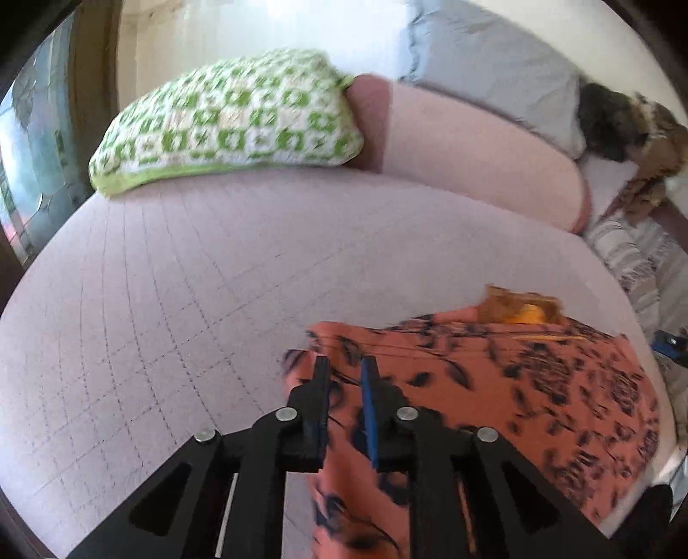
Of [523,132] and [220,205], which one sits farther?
[523,132]

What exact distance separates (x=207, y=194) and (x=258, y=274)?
216 millimetres

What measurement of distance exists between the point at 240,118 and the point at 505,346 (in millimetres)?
474

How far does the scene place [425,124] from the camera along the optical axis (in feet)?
1.52

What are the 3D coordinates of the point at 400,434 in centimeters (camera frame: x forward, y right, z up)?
(7.2, 1.8, -4.3)

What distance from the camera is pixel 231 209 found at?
34.7 cm

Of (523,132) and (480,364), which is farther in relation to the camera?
(523,132)

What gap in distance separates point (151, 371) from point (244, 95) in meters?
0.42

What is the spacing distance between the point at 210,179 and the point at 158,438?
1.383 feet

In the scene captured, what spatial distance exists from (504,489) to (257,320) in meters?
0.23

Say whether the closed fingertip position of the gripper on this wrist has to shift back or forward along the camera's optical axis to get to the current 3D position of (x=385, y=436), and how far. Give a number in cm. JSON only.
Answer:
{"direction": "back", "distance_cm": 5.9}

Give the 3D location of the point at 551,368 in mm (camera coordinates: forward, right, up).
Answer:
(211, 225, -80)

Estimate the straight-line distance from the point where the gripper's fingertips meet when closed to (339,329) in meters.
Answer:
0.08

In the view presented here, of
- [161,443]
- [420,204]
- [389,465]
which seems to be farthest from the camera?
[420,204]

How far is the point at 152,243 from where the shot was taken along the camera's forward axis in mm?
283

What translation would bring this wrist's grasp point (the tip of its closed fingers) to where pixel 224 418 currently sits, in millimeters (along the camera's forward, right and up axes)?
(38, -89, -58)

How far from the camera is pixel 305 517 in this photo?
0.426ft

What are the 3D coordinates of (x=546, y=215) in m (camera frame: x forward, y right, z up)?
(0.539, 0.557, 0.218)

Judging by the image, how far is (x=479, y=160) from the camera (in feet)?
1.61

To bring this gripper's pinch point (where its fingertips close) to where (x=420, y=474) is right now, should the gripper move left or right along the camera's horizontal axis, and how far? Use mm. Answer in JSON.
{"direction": "right", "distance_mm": 20}

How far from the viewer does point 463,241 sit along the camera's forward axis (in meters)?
0.38

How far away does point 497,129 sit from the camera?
1.514 ft

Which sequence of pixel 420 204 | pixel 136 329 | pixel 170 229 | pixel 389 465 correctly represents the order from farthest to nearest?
pixel 420 204 > pixel 170 229 > pixel 136 329 > pixel 389 465

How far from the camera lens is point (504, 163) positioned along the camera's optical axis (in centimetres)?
48.9

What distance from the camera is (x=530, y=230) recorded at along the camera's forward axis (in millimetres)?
480

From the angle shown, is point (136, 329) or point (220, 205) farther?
point (220, 205)

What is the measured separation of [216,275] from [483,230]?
434 millimetres
